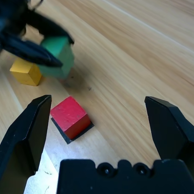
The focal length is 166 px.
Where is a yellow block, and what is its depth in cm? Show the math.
Pixel: (26, 71)
Opposite edges: (11, 67), (40, 79)
Apparent size = sqrt((40 - 11)**2 + (79 - 67)**2) = 31 px
Actual size ~ 5.5 cm
Distance from the camera = focal length * actual size / apparent size = 166 * 5.5 / 31 = 29.5 cm
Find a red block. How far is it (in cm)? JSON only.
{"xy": [71, 117], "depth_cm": 22.8}
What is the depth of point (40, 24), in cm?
23.5
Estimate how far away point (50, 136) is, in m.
0.257
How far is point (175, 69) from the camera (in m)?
0.285
